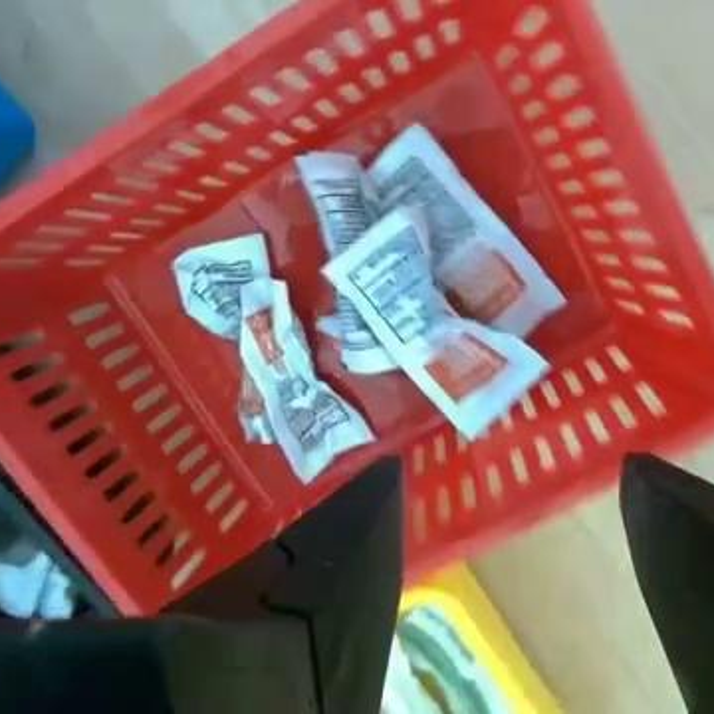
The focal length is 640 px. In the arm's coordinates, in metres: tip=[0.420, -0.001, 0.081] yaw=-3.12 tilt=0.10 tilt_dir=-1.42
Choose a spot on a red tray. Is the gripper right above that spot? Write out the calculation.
Red tray: at (643, 377)
Where the gripper would land: (492, 379)
Gap right in the picture ≈ 0.036 m
Gap up in the picture ≈ 0.003 m
Picture right, in the arm's axes = (cos(yaw), sin(yaw)) = (cos(-3.12), sin(-3.12)) = (-1.000, -0.022)
Picture up, in the arm's axes = (-sin(yaw), cos(yaw)) = (0.022, -1.000)
Move = gap right * picture right + gap up * picture up = 0.036 * (-1.000, -0.022) + 0.003 * (0.022, -1.000) = (-0.036, -0.004) m
Target = tip + move = (0.420, -0.001) + (-0.036, -0.004) = (0.384, -0.005) m
Distance to move = sqrt((-0.036)^2 + (-0.004)^2) = 0.036 m
Lined up (within 0.02 m)? 0.036 >= 0.02, so no
